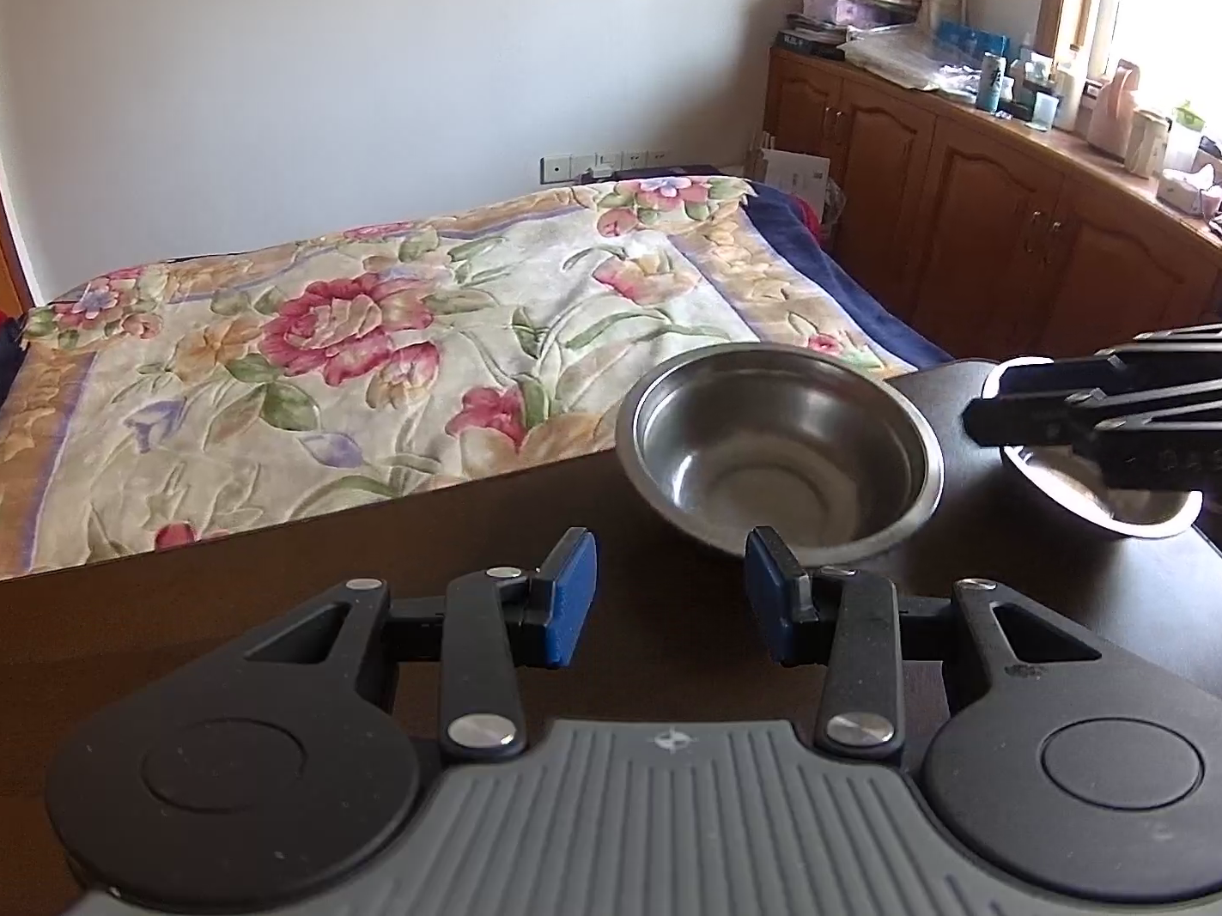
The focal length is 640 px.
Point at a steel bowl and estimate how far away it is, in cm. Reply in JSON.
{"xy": [733, 437], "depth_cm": 27.7}
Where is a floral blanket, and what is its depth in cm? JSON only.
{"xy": [203, 398], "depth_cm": 64.9}
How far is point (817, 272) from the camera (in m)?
1.002
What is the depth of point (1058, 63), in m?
1.253
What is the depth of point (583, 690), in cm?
19.5
